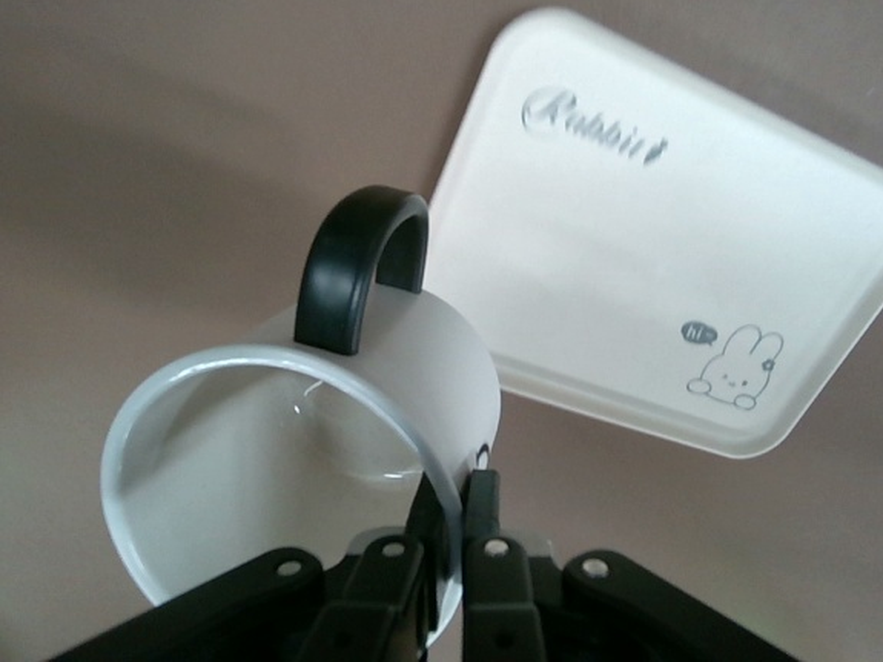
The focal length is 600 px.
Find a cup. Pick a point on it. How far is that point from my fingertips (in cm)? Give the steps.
Where the fingertips would meet: pixel (458, 525), depth ≈ 16.4 cm
Cup: pixel (295, 435), depth ≈ 20.8 cm
Forward = object depth − fingertip depth = 20.8 − 16.4 = 4.4 cm
Right of the fingertips ≈ -6.0 cm
Down from the fingertips ≈ -1.5 cm
Total distance = √(forward² + right² + down²) = √(4.4² + (-6.0)² + (-1.5)²) = 7.6 cm
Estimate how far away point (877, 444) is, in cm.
46.1
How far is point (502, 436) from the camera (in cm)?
42.2
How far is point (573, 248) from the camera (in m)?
0.36
